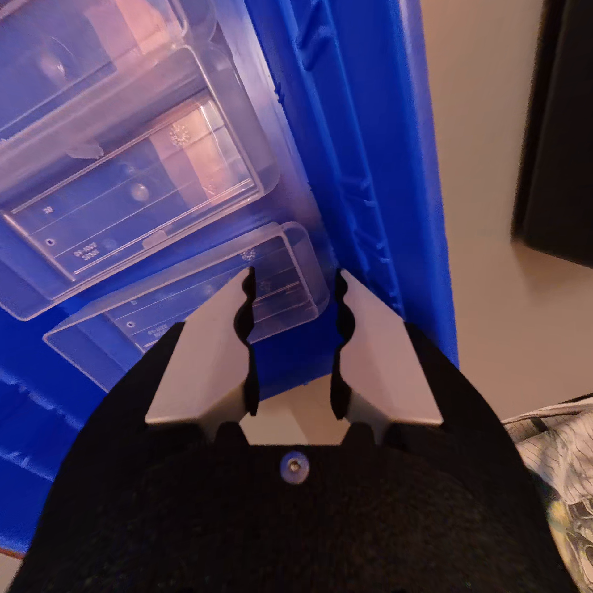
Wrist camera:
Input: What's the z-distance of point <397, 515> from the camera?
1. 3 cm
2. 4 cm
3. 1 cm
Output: 2. 4 cm
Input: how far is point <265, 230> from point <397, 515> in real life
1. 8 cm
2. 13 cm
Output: 2. 13 cm
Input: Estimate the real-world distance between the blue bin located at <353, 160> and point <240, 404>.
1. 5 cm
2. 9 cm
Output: 2. 9 cm
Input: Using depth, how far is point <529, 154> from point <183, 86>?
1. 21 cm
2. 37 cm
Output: 1. 21 cm
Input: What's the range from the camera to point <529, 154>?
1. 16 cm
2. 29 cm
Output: 1. 16 cm
